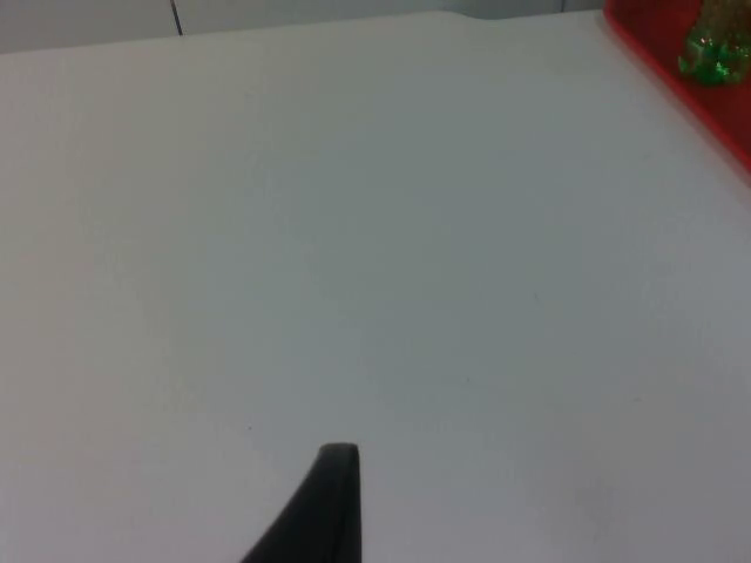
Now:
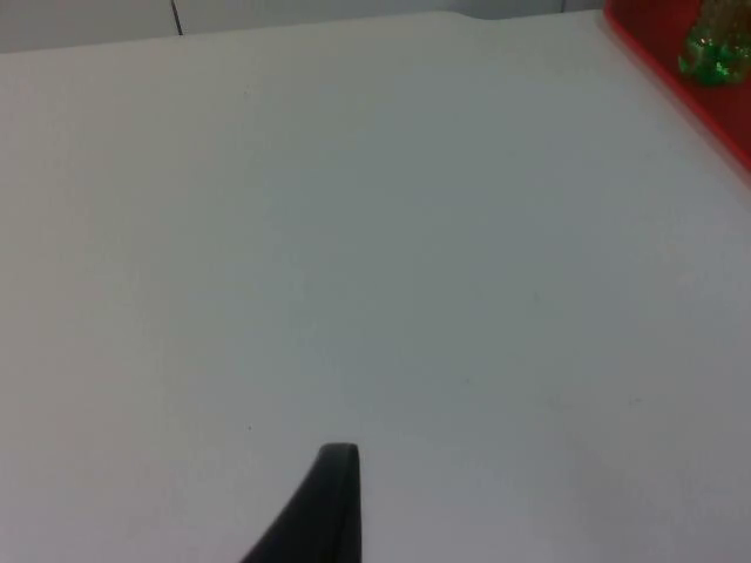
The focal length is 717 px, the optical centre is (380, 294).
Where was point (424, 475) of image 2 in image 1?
[423, 475]
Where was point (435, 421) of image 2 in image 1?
[435, 421]
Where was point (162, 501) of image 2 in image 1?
[162, 501]
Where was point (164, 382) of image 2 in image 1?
[165, 382]
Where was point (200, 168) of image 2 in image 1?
[200, 168]
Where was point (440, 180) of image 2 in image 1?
[440, 180]
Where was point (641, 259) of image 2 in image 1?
[640, 259]
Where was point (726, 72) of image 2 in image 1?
[726, 71]
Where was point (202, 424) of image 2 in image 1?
[202, 423]
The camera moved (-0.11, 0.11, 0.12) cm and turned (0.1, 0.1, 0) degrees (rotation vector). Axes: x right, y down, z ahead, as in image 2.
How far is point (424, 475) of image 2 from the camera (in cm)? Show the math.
Match in image 1: (423, 475)
Lens distortion: small
Without the rotation = (423, 475) rotated by (-0.1, -0.1, 0) degrees = (422, 476)
Disparity in x = 422 − 424 = -2 px, too small to triangulate
Estimated depth ≈ 42.0 cm
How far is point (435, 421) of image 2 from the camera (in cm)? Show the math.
Match in image 1: (435, 421)
Lens distortion: small
Without the rotation = (435, 421) rotated by (-0.1, -0.1, 0) degrees = (434, 422)
Disparity in x = 434 − 435 = -1 px, too small to triangulate
Estimated depth ≈ 44.2 cm
